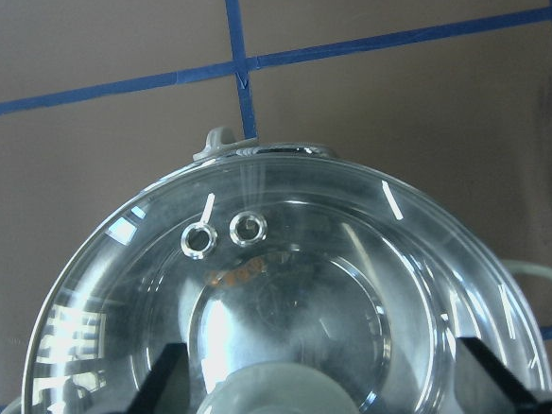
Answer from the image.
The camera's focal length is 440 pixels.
The side-to-side move that centers the gripper on the lid is 27 mm to the left.
The up/down offset of the lid from the tool axis, in the gripper's own frame, is 4 mm up.
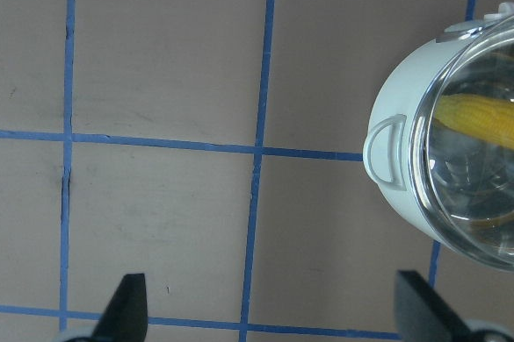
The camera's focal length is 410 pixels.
The side-to-side move that centers the gripper on the lid is 248 mm to the right.
The up/down offset of the corn from the tool axis, in the gripper's own frame, is 50 mm up.
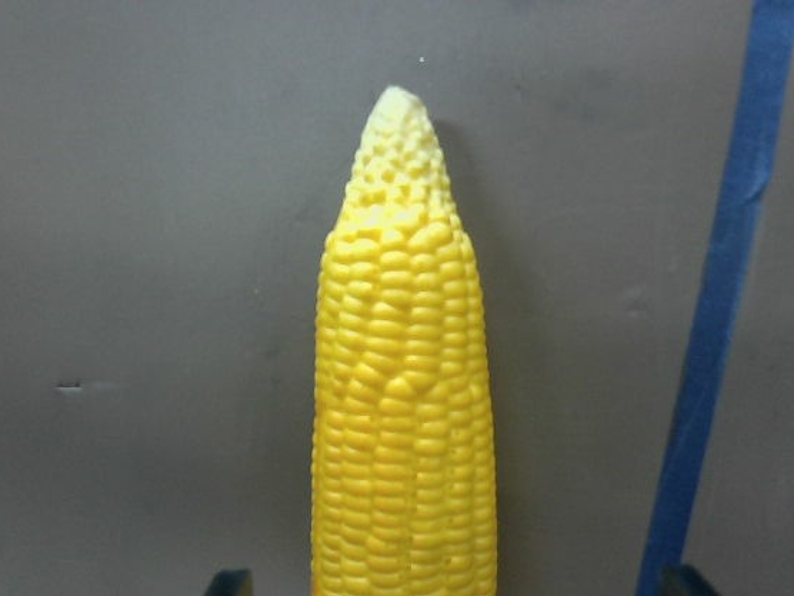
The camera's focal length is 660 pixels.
The side-to-side move that centers the gripper on the corn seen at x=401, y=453 is 11 mm to the left.
The up/down offset of the corn from the tool axis, in the gripper's own frame, is 34 mm up.
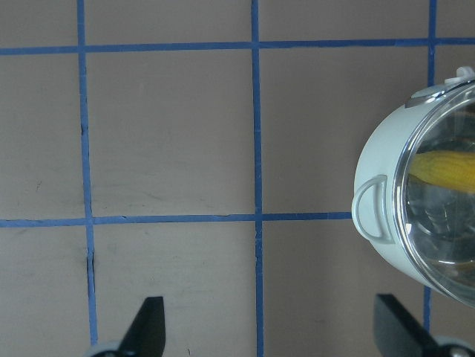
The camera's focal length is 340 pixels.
The side-to-side move that centers the gripper on the corn is 225 mm to the right.
The up/down offset of the lid seen at x=434, y=184 from the tool axis, in the gripper's own frame, is 27 mm up.
